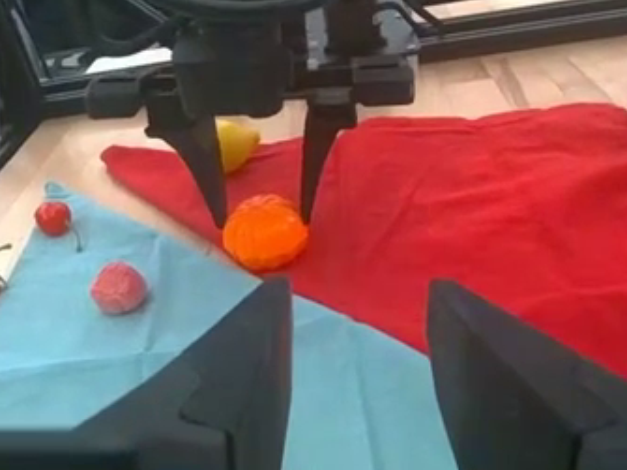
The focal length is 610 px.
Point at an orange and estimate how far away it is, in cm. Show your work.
Location: (264, 235)
Opposite edges: (237, 261), (292, 206)
Size in the image = sqrt((292 - 237)^2 + (261 - 206)^2) = 78 px
True size: about 4.9 cm
Distance = focal length * true size / size in the image = 610 * 4.9 / 78 = 38.3 cm
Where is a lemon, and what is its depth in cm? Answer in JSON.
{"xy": [236, 135], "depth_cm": 47.4}
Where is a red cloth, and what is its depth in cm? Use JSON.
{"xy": [523, 205], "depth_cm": 38.3}
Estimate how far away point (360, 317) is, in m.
0.33
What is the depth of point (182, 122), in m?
0.35
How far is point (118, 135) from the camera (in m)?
0.59
